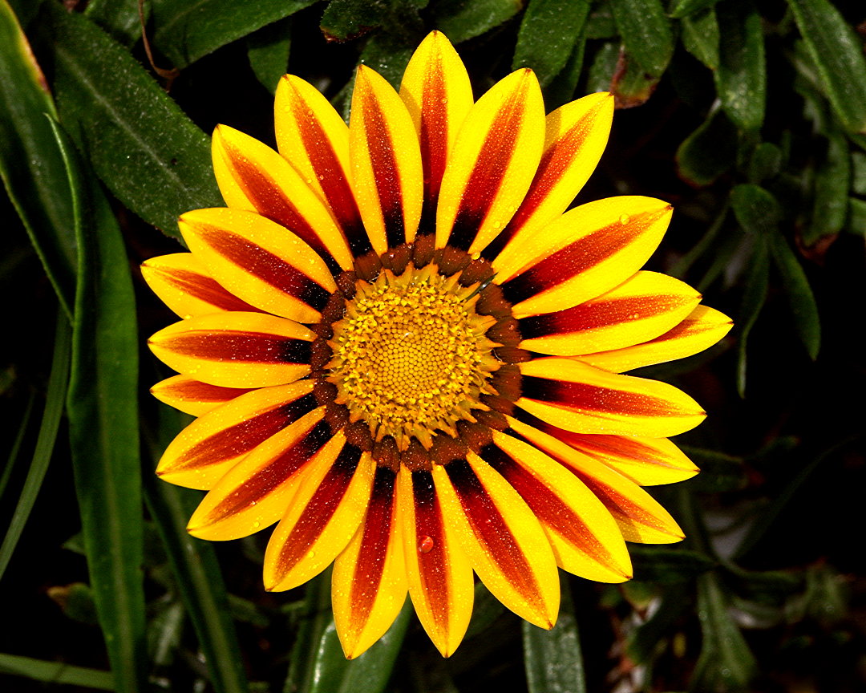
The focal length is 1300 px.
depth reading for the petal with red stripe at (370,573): 17 cm
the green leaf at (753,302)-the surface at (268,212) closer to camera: the surface at (268,212)
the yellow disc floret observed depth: 18 cm
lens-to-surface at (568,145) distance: 16 cm
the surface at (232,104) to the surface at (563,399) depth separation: 3 cm
